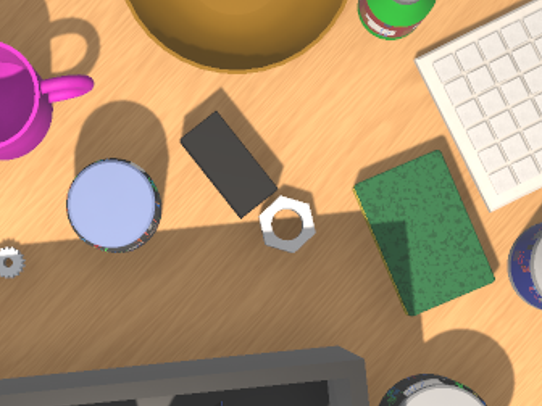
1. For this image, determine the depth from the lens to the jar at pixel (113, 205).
1.20 metres
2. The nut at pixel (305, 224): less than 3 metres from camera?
Yes
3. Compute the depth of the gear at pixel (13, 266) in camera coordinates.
1.27 metres
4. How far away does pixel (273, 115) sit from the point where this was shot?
1.30 metres
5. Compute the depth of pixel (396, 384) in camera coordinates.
1.29 metres
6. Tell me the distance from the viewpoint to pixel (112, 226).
1.20 metres
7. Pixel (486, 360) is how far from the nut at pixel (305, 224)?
0.17 metres
